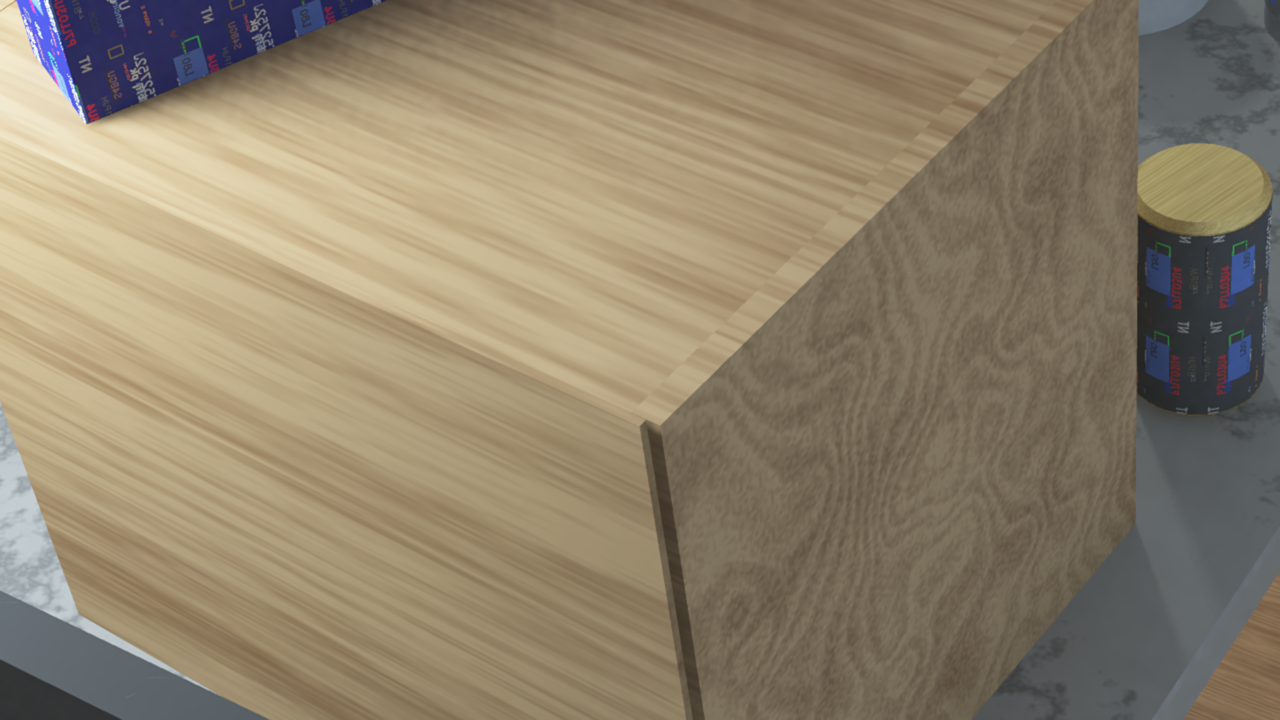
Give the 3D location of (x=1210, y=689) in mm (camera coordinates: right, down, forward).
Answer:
(500, 289, 2434)

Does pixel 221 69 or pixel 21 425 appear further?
pixel 21 425

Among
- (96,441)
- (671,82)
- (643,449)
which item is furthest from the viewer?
(96,441)

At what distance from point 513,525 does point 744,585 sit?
87 millimetres

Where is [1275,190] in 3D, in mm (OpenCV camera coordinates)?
(334, -89, 1461)

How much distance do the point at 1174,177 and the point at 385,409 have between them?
1.461ft

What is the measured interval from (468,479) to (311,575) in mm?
157

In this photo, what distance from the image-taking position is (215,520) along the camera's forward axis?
1171 millimetres

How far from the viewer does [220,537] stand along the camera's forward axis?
3.864 feet

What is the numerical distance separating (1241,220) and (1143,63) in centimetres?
31.0

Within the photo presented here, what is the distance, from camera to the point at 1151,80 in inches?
60.75

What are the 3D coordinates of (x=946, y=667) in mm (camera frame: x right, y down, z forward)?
(130, 130, 1178)

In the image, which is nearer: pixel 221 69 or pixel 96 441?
pixel 221 69

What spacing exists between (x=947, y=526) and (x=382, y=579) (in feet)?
0.753

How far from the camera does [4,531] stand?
54.33 inches

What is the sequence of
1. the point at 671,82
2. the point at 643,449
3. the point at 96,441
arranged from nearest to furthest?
the point at 643,449
the point at 671,82
the point at 96,441

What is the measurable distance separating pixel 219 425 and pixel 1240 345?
49.5cm

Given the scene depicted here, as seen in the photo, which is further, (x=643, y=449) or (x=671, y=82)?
(x=671, y=82)

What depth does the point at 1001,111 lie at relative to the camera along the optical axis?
3.401ft

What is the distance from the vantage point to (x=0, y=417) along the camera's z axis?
4.738 ft

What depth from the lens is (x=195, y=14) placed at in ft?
3.539

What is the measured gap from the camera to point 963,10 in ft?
3.516

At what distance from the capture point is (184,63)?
1.089m
